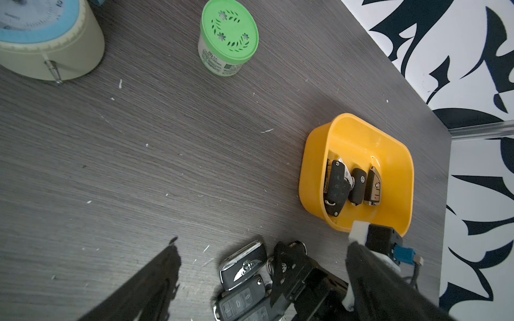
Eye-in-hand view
How far must I push the gripper forward so the fingertips line up with the yellow-orange storage box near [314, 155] in cm? Roughly is fine. Don't use digits.
Eighteen centimetres.
How far to go forward till I'm level with the small green-lidded jar in cm? Roughly is fine. Don't use digits.
Eighteen centimetres.
How far left or right of the fingertips is the small green-lidded jar in cm? Roughly is fine. Don't use digits.
Four centimetres to the left.
